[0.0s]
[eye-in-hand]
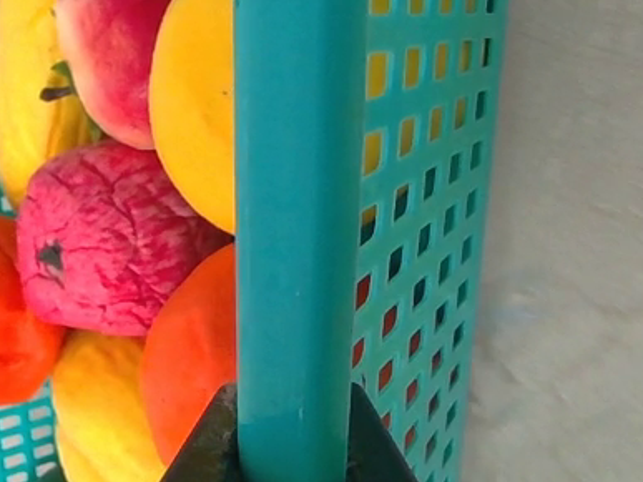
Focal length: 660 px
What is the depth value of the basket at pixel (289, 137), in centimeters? Roughly 6.2 centimetres.
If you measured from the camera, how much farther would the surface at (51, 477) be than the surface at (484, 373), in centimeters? The gap is 10.8 centimetres.
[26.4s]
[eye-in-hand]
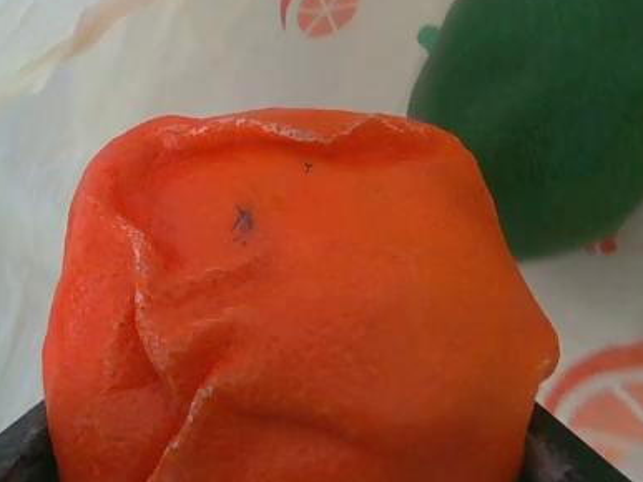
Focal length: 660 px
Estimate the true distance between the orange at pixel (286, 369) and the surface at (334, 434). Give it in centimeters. Best guess: 0.9 centimetres.
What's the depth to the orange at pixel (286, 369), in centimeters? About 7.1 centimetres from the camera.
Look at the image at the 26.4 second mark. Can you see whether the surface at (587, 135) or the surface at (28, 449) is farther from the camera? Probably the surface at (587, 135).
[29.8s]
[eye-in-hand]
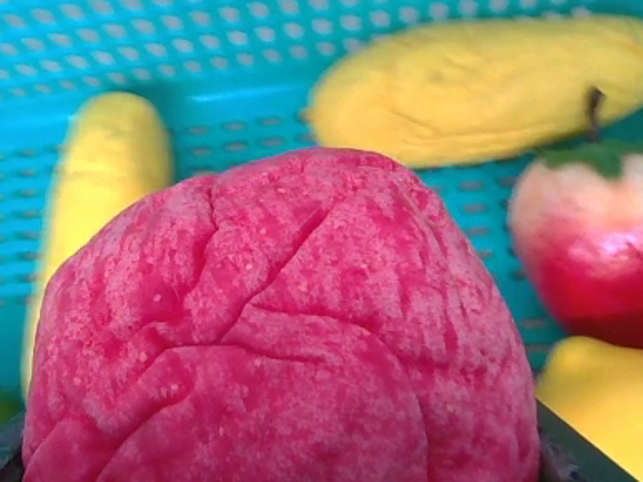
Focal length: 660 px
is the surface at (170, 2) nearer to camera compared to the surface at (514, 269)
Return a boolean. True
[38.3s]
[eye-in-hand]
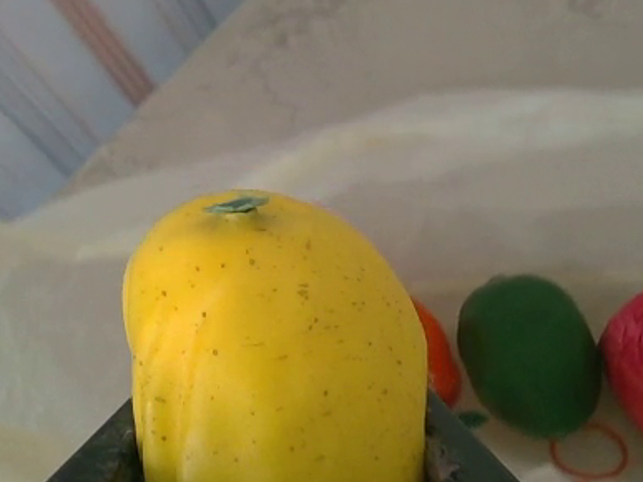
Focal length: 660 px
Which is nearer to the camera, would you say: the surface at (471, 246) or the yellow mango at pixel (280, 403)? the yellow mango at pixel (280, 403)
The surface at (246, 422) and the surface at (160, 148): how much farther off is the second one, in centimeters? Close to 50.2 centimetres.
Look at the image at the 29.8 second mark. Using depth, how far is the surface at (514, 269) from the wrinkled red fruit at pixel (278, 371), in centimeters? Roughly 20.1 centimetres.
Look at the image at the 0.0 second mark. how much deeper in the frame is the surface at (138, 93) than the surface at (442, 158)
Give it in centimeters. About 2.9 centimetres.
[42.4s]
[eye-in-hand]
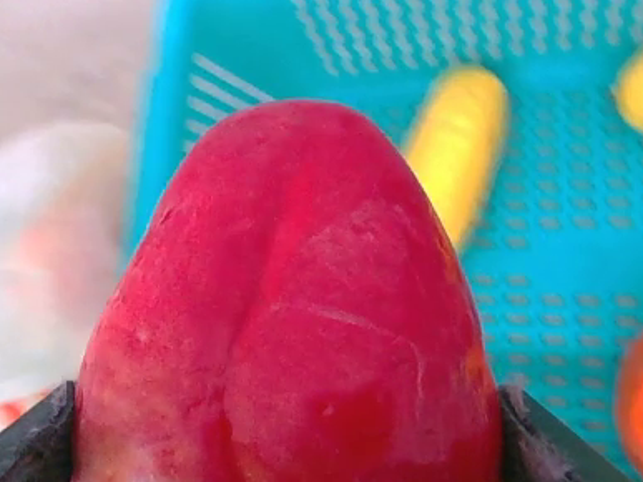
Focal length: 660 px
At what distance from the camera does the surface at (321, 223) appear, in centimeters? It's 8.5 centimetres away.
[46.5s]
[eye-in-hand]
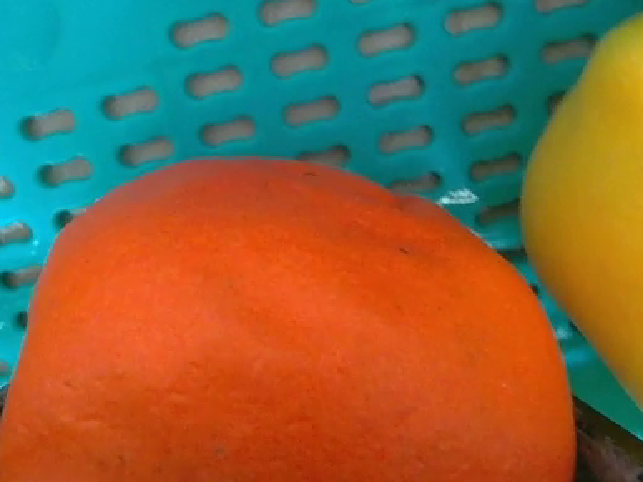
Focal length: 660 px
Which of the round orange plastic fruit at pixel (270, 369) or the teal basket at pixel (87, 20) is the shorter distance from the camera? Looks like the round orange plastic fruit.
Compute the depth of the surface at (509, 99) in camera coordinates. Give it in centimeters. I'd say 11.7 centimetres.
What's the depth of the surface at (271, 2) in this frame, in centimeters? Around 10.8 centimetres.
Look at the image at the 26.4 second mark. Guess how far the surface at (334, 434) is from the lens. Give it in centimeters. 7.1 centimetres from the camera.
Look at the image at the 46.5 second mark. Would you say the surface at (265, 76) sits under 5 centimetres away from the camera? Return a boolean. False
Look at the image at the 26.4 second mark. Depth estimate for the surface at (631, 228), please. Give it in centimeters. I'd say 18.1 centimetres.
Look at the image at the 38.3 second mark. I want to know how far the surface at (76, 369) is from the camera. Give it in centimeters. Approximately 47.1 centimetres.
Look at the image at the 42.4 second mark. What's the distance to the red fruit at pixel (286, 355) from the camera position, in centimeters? Around 7.7 centimetres.
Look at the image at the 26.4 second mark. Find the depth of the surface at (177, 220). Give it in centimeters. It's roughly 7.9 centimetres from the lens.
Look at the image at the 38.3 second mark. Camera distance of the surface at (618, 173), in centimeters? I'd say 41.3 centimetres.
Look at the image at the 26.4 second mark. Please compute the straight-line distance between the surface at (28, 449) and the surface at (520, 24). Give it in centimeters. My estimate is 13.2 centimetres.
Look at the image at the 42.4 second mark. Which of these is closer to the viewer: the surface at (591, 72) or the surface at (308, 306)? It's the surface at (308, 306).
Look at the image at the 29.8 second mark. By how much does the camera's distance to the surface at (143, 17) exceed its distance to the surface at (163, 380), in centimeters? 15.6 centimetres, approximately.
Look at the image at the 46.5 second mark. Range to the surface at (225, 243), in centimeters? About 6.8 centimetres.
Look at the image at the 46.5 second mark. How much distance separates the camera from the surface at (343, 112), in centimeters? Close to 11.6 centimetres.
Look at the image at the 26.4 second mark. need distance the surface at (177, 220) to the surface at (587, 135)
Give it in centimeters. Straight line: 10.5 centimetres.
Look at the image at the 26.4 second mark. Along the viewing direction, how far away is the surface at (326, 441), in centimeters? Roughly 7.1 centimetres from the viewpoint.
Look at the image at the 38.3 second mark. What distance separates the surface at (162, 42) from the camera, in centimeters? Looks like 69.7 centimetres.
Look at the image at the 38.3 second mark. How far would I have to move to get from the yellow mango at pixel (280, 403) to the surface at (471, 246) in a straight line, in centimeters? Close to 35.7 centimetres.
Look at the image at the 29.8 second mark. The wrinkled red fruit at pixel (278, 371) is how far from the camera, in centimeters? Approximately 6.7 centimetres.
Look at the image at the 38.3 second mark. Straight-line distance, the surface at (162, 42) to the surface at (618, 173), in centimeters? I'd say 49.0 centimetres.
